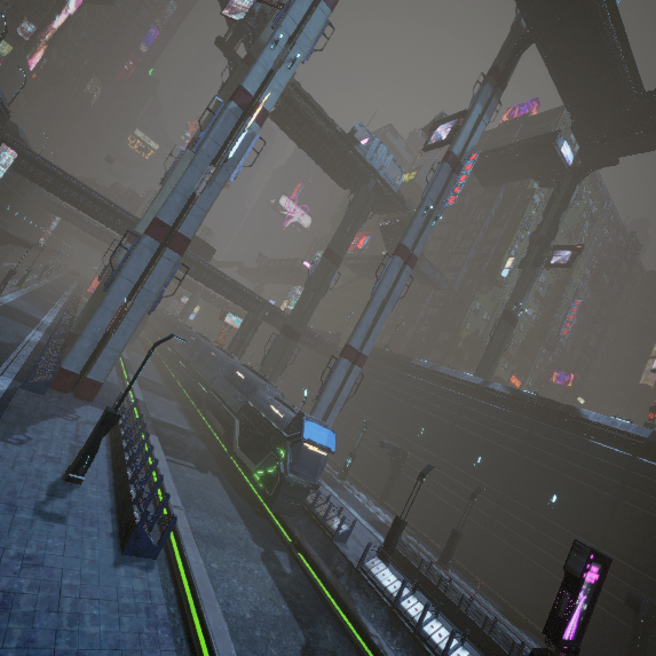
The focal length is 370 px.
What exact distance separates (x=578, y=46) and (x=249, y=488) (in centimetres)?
4284

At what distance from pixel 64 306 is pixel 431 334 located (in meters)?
48.7

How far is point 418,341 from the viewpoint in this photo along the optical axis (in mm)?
54171

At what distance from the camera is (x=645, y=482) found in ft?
74.7

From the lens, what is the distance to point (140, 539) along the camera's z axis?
32.7 ft

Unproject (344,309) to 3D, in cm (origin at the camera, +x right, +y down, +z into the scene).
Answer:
(324, -377, 7567)

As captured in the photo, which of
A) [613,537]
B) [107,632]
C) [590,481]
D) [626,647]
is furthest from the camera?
[590,481]

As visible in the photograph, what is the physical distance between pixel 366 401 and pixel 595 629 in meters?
24.8

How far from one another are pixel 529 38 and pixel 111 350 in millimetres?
40072

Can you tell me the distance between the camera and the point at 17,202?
40.1m

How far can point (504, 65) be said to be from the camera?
31936mm

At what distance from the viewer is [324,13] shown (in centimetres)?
2241

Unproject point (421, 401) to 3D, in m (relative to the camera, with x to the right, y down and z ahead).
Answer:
(9.23, 7.24, 36.70)

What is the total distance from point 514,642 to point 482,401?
19.3m

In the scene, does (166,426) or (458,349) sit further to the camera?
(458,349)

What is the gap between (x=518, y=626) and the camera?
69.3ft

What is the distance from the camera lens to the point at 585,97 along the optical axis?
34.7 metres

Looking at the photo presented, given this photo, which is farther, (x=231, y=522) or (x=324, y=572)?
(x=231, y=522)

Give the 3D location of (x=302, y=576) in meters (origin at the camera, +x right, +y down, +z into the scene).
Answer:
(-1.11, 10.84, 16.07)

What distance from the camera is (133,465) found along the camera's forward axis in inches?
547

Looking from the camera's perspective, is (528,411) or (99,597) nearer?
(99,597)

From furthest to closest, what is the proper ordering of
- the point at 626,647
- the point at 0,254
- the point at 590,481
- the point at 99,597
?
the point at 0,254 → the point at 590,481 → the point at 626,647 → the point at 99,597

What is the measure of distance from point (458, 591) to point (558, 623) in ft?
34.7
